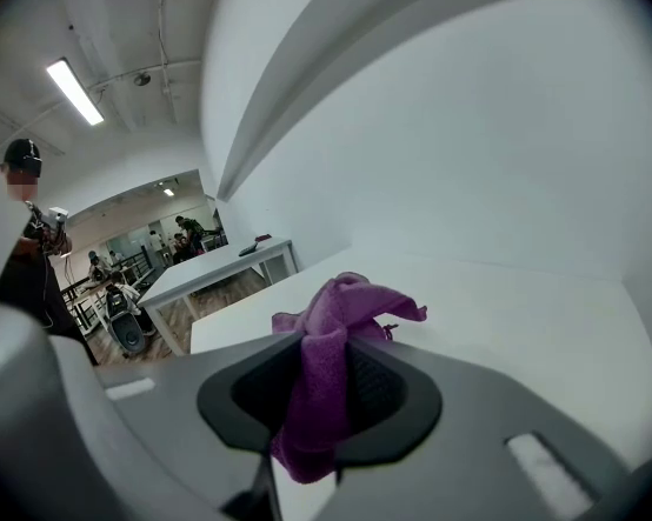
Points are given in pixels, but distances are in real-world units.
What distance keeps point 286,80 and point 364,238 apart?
2.258 ft

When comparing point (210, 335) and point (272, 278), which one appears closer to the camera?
point (210, 335)

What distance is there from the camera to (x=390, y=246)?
1.746ft

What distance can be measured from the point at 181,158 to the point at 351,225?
357.3 cm

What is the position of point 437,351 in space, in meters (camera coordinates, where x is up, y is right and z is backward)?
(-0.126, 0.150, -0.208)

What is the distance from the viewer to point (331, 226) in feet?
2.406

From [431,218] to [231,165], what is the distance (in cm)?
162.0

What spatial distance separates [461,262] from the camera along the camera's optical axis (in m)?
0.370

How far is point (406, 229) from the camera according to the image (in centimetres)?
46.1

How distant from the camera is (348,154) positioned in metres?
0.504

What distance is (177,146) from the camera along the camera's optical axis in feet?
7.266

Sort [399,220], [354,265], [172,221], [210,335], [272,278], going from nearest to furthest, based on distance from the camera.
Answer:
[210,335], [399,220], [354,265], [272,278], [172,221]

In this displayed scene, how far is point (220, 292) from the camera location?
250.7 centimetres

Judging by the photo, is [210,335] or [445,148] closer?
[445,148]

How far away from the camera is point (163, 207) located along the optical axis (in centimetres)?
313.7

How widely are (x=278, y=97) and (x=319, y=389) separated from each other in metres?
0.948

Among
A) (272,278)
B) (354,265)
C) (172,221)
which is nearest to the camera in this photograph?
(354,265)

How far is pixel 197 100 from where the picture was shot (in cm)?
175.4

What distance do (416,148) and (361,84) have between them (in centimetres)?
24.7

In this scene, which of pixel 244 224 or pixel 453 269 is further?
pixel 244 224

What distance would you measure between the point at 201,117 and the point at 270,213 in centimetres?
221.6

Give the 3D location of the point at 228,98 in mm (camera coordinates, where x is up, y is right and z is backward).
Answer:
(970, -591, -736)

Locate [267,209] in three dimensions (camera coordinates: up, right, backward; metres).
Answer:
(0.379, -0.441, -1.265)
